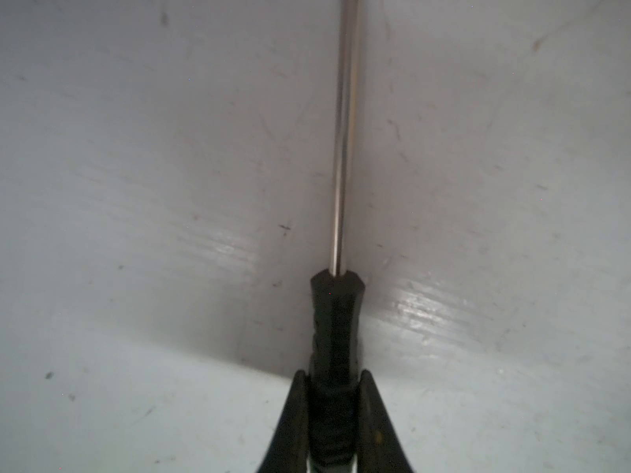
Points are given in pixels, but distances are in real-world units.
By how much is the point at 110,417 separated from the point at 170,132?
0.106 metres

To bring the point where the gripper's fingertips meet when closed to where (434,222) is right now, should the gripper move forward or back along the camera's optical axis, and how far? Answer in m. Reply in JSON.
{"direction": "back", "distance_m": 0.019}

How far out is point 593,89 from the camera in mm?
62

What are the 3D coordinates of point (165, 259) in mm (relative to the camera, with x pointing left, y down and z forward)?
(46, 7, 85)

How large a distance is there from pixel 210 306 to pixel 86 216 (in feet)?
0.140

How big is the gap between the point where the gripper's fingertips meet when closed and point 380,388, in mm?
20

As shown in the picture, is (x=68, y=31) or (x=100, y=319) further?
(x=100, y=319)

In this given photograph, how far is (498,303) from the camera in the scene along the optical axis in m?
0.084

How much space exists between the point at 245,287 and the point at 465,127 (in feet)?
0.255

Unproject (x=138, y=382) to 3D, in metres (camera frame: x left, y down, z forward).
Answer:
(0.064, 0.050, 0.102)

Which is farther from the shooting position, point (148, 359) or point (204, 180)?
point (148, 359)

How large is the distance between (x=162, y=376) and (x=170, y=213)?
59mm

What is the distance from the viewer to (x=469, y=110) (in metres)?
0.066

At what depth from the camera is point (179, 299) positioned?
0.294ft

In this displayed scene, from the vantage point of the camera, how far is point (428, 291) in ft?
0.277

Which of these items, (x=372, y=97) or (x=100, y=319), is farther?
(x=100, y=319)

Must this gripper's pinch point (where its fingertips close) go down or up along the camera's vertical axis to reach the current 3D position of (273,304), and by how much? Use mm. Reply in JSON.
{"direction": "up", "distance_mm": 28}

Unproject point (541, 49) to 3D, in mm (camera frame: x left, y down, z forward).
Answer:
(-55, -43, 60)

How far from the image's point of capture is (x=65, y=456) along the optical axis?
0.388 feet

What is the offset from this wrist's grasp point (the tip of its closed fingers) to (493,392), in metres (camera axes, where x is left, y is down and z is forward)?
(-0.061, 0.006, 0.001)

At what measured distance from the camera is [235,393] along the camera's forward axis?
10.3 cm

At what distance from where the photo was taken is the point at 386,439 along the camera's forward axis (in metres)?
0.063

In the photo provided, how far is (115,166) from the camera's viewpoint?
76mm

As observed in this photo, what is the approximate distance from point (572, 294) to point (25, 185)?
16.7 cm

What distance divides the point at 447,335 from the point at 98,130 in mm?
119
